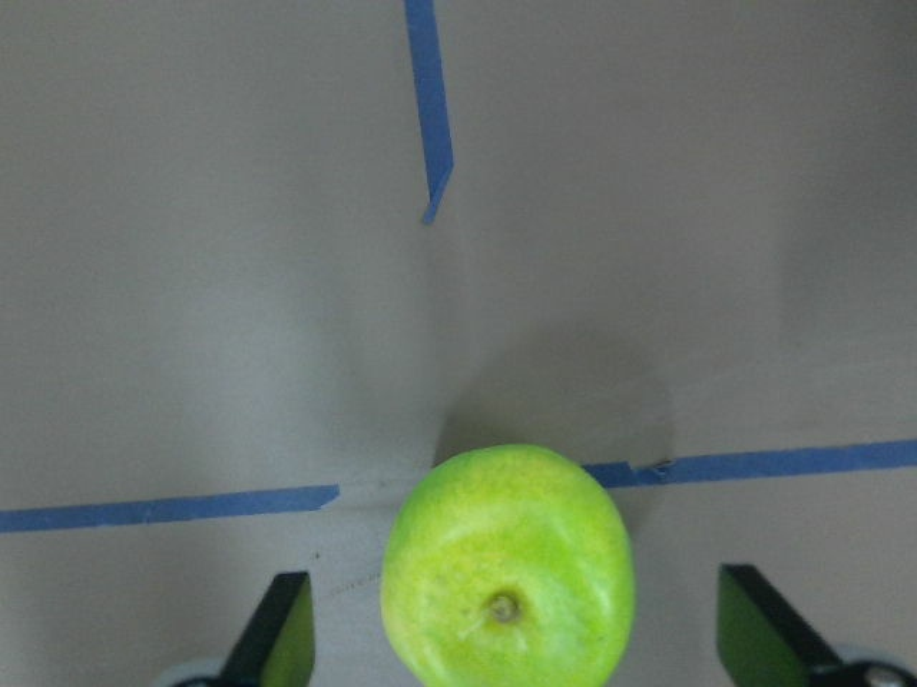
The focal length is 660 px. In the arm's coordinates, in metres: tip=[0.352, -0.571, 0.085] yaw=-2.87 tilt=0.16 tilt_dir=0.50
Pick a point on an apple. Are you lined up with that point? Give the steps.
Apple: at (507, 574)
Spot straight below the gripper: (520, 533)
Error right in the image ≈ -0.003 m
Error up in the image ≈ -0.012 m
Image right, in the arm's axes = (cos(yaw), sin(yaw)) = (cos(-2.87), sin(-2.87)) = (-0.963, -0.268)
Image up, in the arm's axes = (-sin(yaw), cos(yaw)) = (0.268, -0.963)
Move = error right × image right + error up × image up = -0.003 × (-0.963, -0.268) + (-0.012) × (0.268, -0.963) = (0.000, 0.012) m
Target = tip + move = (0.352, -0.571) + (0.000, 0.012) = (0.352, -0.559) m
Distance to move = √(0.000² + 0.012²) = 0.012 m
Lined up (within 0.02 m)? 0.012 < 0.02, so yes
